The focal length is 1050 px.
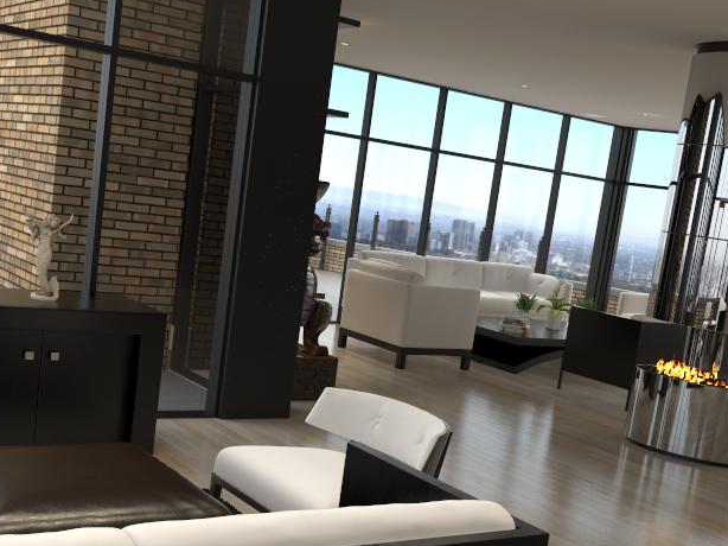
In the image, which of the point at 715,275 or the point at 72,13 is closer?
the point at 72,13

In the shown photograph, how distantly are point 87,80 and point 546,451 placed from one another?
140 inches

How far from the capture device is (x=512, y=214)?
12915 millimetres

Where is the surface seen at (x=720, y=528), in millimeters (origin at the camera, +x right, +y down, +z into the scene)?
(1876, 1342, 5399)

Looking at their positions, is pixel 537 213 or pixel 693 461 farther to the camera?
pixel 537 213

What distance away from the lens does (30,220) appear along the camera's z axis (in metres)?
5.14

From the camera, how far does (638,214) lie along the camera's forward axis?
13704 millimetres

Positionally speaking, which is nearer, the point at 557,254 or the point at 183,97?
the point at 183,97

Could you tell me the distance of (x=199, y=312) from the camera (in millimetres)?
6271

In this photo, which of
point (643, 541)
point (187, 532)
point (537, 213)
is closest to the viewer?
point (187, 532)

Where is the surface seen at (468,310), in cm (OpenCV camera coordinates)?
(95, 34, 945)

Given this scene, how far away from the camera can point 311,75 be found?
6.36 m

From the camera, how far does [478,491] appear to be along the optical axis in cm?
548

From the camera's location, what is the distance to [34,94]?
5569 millimetres

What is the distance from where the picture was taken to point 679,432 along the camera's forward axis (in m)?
6.96

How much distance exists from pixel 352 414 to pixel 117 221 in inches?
90.3

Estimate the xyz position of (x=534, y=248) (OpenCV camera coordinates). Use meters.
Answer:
(2.13, -0.30, 13.20)

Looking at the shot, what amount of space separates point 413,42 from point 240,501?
17.0 feet

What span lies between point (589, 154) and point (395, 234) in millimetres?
3143

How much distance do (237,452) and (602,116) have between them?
9.84m

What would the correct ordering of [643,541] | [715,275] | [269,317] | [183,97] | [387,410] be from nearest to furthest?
[387,410] → [643,541] → [183,97] → [269,317] → [715,275]

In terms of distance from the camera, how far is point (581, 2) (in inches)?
250

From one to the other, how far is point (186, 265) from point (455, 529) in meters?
4.09
